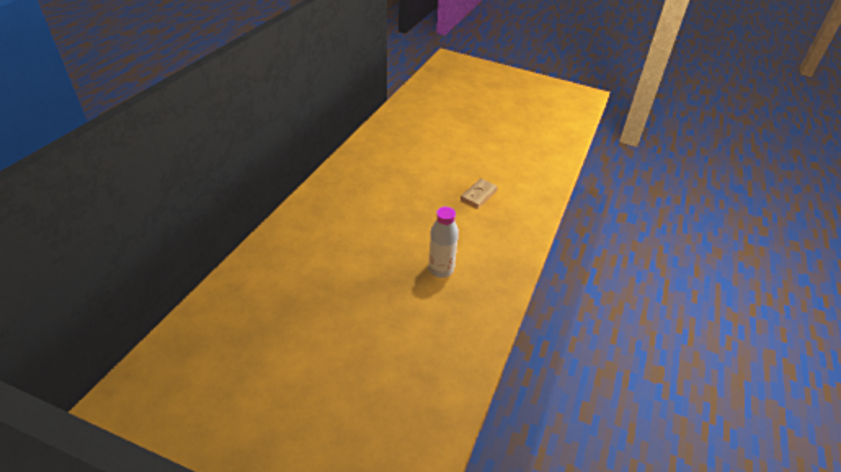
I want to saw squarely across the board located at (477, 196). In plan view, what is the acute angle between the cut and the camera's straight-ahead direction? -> About 53°
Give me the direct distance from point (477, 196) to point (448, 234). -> About 23.0cm
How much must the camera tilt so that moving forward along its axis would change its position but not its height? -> About 44°
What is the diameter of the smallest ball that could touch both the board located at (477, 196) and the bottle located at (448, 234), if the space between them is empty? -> About 15.4cm
